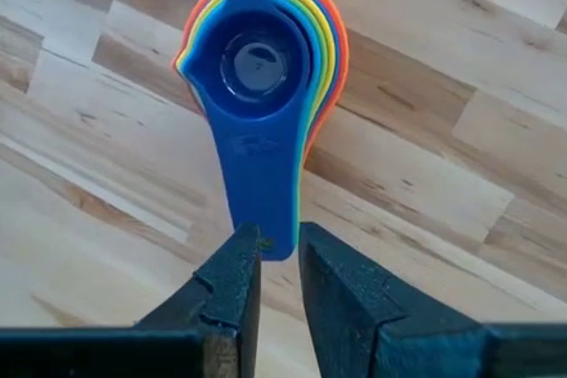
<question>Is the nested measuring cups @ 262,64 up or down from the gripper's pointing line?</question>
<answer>up</answer>
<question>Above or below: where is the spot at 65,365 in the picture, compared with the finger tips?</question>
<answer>below</answer>
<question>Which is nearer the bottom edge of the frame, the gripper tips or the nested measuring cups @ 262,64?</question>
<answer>the gripper tips</answer>
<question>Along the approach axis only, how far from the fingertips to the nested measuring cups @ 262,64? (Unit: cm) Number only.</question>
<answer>11.4</answer>
